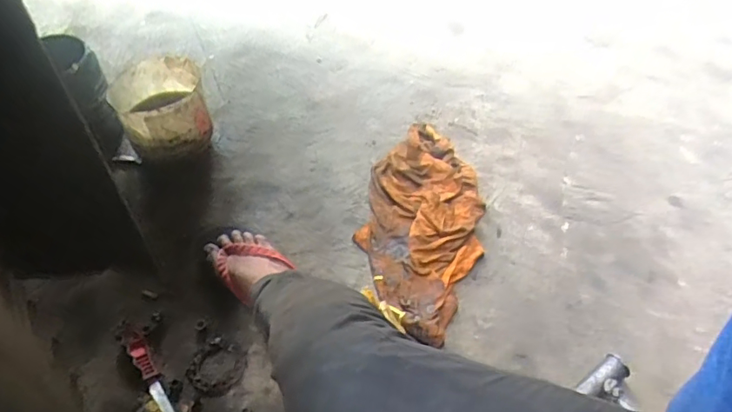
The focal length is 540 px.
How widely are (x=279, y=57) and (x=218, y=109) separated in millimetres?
189

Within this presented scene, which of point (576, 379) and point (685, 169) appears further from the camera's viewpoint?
point (685, 169)

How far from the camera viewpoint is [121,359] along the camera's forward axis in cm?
77.5

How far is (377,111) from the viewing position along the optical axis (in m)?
1.10

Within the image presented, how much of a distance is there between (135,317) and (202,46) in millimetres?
638

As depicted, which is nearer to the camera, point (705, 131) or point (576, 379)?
point (576, 379)

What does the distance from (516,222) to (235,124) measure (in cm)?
57.1

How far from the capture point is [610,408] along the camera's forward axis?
402mm

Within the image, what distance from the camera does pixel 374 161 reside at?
1.03m

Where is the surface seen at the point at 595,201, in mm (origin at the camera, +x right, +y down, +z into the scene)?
(423, -9, 996)

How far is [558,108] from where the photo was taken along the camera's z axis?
112.0 cm

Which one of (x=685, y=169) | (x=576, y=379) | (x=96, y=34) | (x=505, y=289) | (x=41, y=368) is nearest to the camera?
(x=41, y=368)

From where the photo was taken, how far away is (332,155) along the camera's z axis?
103.8 cm

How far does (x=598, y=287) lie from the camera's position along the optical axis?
88.4 cm

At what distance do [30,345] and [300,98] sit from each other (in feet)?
2.60

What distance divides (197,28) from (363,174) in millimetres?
538

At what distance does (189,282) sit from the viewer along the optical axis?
0.83 metres

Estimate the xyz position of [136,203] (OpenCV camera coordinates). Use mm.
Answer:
(-403, -4, 949)

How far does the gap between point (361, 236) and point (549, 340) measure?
339 millimetres

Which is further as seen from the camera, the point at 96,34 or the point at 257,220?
the point at 96,34

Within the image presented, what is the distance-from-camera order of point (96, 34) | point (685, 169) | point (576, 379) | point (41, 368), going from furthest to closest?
point (96, 34) → point (685, 169) → point (576, 379) → point (41, 368)

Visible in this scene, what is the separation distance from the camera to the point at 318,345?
0.39 metres

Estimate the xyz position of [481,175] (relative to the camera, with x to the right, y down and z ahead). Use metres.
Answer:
(0.216, -0.058, 1.015)
